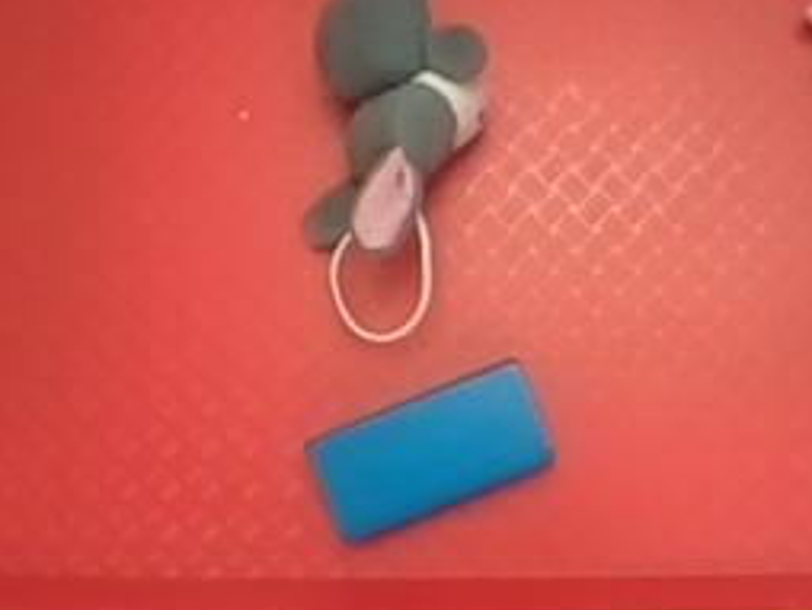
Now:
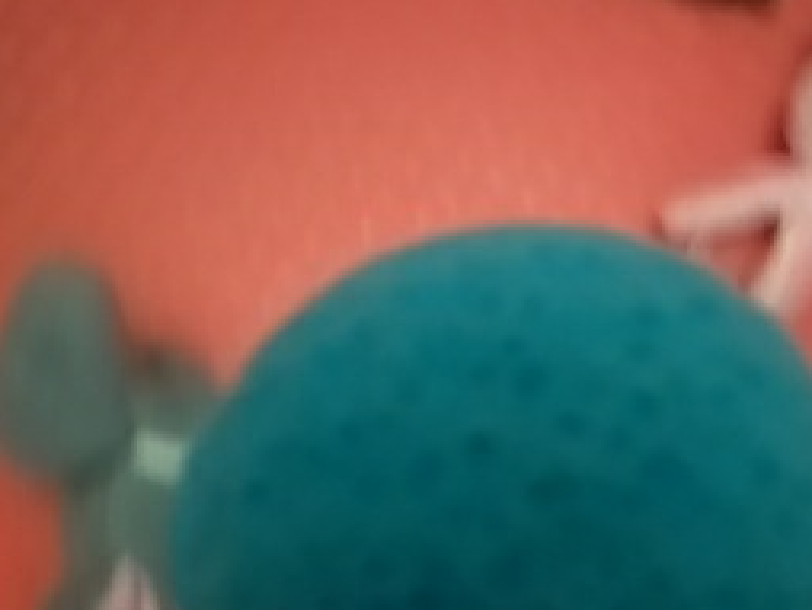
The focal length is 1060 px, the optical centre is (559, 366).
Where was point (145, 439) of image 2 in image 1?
[429, 77]
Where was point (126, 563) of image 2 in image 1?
[396, 154]
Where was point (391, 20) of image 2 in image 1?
out of view
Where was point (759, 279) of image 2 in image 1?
out of view
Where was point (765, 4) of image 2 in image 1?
out of view
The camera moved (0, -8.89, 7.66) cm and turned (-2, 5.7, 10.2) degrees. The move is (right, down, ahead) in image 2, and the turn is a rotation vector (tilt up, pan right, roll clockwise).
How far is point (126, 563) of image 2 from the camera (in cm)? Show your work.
Same point in image 1: (396, 154)
Lens distortion: small
With the camera's turn undone = (396, 154) rotated by (2, -5.7, -10.2) degrees = (245, 153)
Disparity in y = 153 − 563 = -410 px
Pixels from centre = 153 − 366 = -213 px
Depth = (focal length × move down − pixels from centre × move ahead) / disparity = (1060 × (-8.89) − (-213) × 7.66) / (-410) = (-9423.4 − (-1631.58)) / (-410) = -7791.82 / (-410) = 19.0 cm
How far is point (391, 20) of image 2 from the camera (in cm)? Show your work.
Same point in image 1: out of view, so can't triangulate
Estimated depth ≈ 22.7 cm
